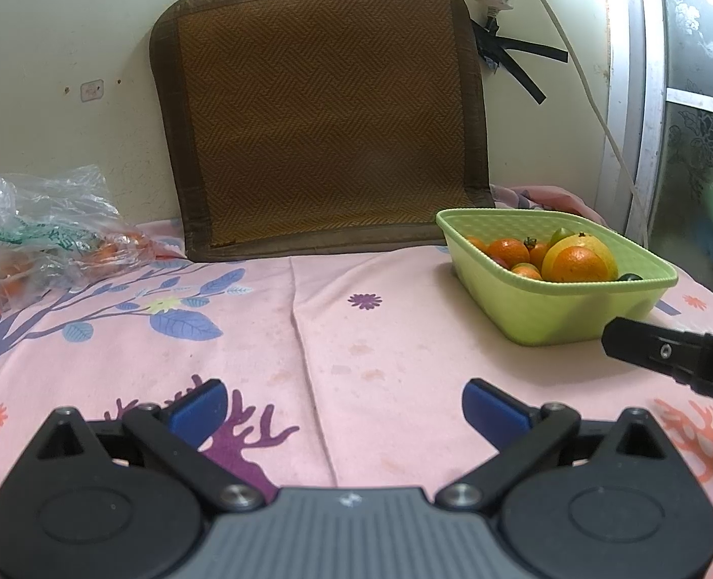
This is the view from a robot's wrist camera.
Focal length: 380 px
The camera is separated from pixel 201,1 by 12.2 inches.
Looking through the camera, pixel 389,153 is about 17.2 inches away.
Pixel 56,385 lies at roughly 7.3 inches from the camera.
The image puts pixel 369,177 at a depth of 17.5 inches.
